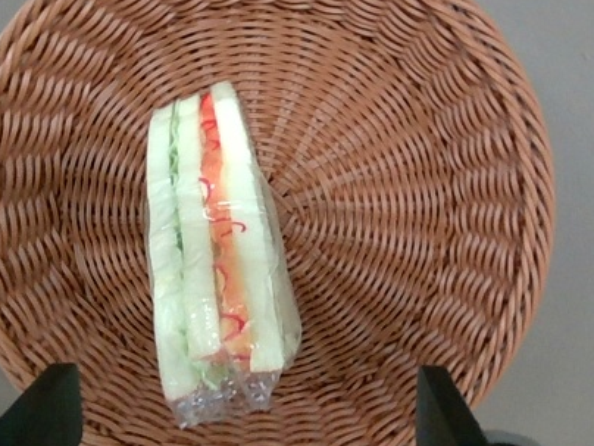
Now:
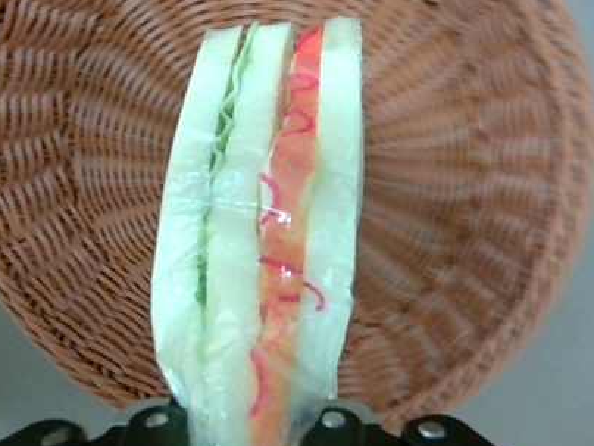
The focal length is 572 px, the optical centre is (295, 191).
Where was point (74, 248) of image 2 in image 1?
[91, 338]
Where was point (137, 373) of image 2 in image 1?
[178, 445]
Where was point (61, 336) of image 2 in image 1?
[96, 426]
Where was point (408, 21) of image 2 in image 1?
[353, 57]
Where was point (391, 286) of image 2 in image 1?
[398, 299]
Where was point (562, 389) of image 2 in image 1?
[580, 360]
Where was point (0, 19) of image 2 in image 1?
out of view
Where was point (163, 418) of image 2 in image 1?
on the gripper
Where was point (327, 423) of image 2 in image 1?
on the gripper
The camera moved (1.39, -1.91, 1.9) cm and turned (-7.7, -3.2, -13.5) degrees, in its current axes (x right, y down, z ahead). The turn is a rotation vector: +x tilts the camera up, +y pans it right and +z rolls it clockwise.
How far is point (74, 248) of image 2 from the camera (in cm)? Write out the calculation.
Same point in image 1: (91, 338)
Lens distortion: small
With the camera's turn undone = (91, 338) rotated by (7.7, 3.2, 13.5) degrees = (111, 211)
Parallax in x = 111 − 74 = 37 px
Pixels from centre = 111 − 295 = -184 px
Depth = (focal length × move right − pixels from centre × move ahead) / parallax = (572 × 1.39 − (-184) × 1.9) / 37 = (795.08 − (-349.6)) / 37 = 1144.68 / 37 = 30.9 cm
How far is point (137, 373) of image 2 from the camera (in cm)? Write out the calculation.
Same point in image 1: (178, 445)
Lens distortion: small
With the camera's turn undone = (178, 445) rotated by (7.7, 3.2, 13.5) degrees = (171, 328)
Parallax in y = 328 − 373 = -45 px
Pixels from centre = 328 − 191 = 137 px
Depth = (focal length × move down − pixels from centre × move ahead) / parallax = (572 × (-1.91) − 137 × 1.9) / (-45) = (-1092.52 − 260.3) / (-45) = -1352.82 / (-45) = 30.1 cm
